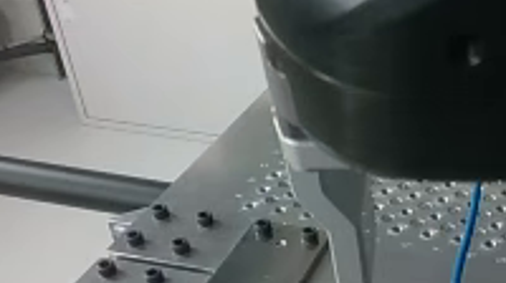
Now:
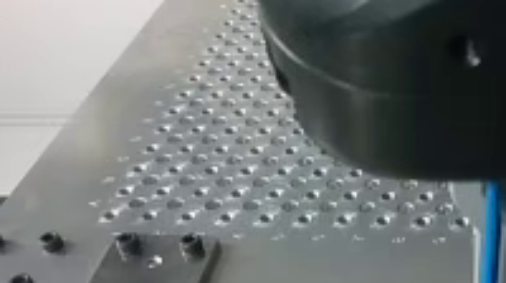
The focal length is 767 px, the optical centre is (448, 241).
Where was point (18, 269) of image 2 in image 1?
[179, 234]
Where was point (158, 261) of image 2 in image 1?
[283, 243]
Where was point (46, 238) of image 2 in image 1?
[202, 215]
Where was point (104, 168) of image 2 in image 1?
[249, 170]
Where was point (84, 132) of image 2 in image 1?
[236, 141]
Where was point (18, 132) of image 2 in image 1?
[151, 142]
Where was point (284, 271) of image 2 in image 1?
[376, 265]
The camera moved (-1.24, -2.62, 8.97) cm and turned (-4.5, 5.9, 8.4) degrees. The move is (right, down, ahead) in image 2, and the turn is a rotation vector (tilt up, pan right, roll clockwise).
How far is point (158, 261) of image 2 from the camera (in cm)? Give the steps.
Match in image 1: (283, 243)
Lens distortion: small
Corrected for the turn = (283, 243) rotated by (4.5, -5.9, -8.4) degrees = (196, 213)
Disparity in y = 213 - 261 = -48 px
Pixels from centre = 213 - 241 = -28 px
Depth = (focal length * move down - pixels from centre * move ahead) / disparity = (767 * (-2.62) - (-28) * 8.97) / (-48) = (-2009.54 - (-251.16)) / (-48) = -1758.38 / (-48) = 36.6 cm
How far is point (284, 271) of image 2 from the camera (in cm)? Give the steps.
Match in image 1: (376, 265)
Lens distortion: small
Corrected for the turn = (376, 265) rotated by (4.5, -5.9, -8.4) degrees = (295, 221)
Disparity in y = 221 - 271 = -50 px
Pixels from centre = 221 - 241 = -20 px
Depth = (focal length * move down - pixels from centre * move ahead) / disparity = (767 * (-2.62) - (-20) * 8.97) / (-50) = (-2009.54 - (-179.4)) / (-50) = -1830.14 / (-50) = 36.6 cm
